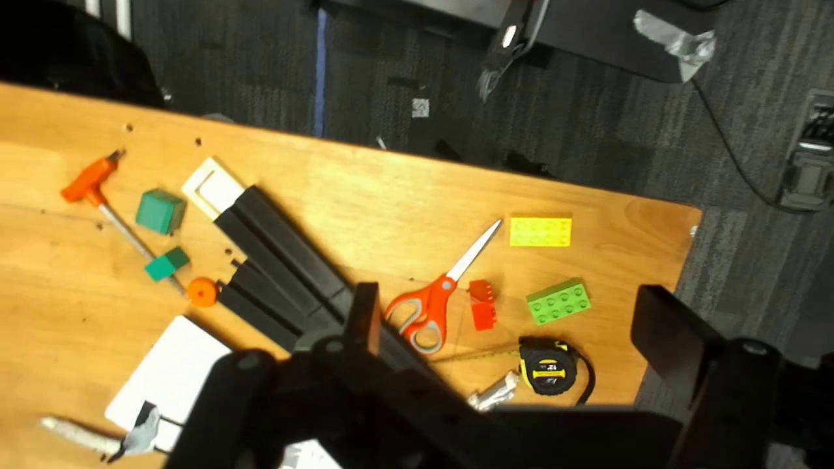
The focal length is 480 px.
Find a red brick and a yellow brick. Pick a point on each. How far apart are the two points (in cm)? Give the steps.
Red brick: at (481, 305), depth ≈ 52.6 cm
Yellow brick: at (540, 232), depth ≈ 51.5 cm
Difference in the image plane ≈ 10.1 cm
Depth difference = 52.6 − 51.5 = 1.1 cm
Straight-line distance = √(difference in the image plane² + depth difference²) = √(10.1² + 1.1²) = 10.2 cm
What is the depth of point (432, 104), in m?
1.36
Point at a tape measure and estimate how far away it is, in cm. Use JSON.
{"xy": [549, 366], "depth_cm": 53.8}
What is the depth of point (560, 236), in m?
0.52
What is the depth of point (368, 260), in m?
0.56
